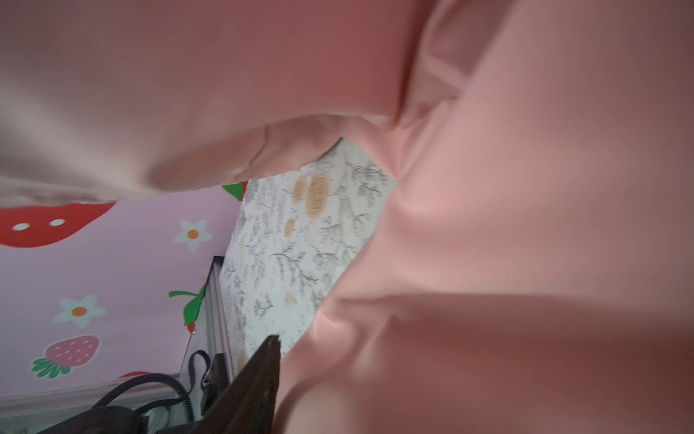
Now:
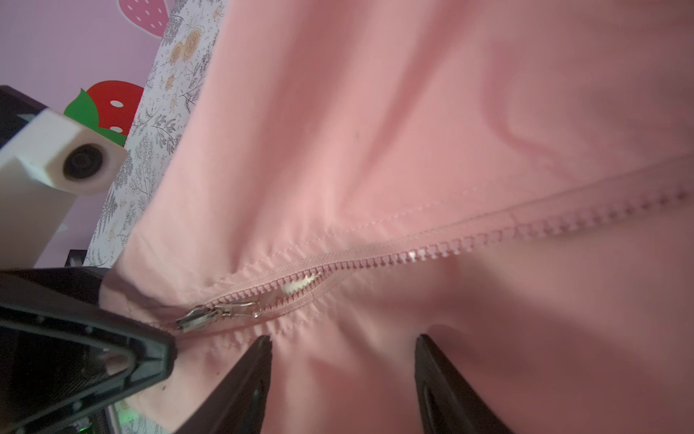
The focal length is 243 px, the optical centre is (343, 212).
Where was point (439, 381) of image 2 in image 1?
on the gripper
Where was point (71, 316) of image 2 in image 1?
moved
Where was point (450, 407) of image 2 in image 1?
on the gripper
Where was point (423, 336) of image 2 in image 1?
moved
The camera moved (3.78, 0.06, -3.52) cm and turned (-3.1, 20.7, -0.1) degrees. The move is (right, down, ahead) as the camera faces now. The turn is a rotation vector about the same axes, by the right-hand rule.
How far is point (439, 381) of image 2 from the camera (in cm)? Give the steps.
Match in image 1: it moves with the camera, so can't triangulate
Estimated depth ≈ 7.0 cm
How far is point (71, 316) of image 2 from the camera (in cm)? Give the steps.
Match in image 1: it moved, so can't triangulate
Estimated depth ≈ 10.7 cm
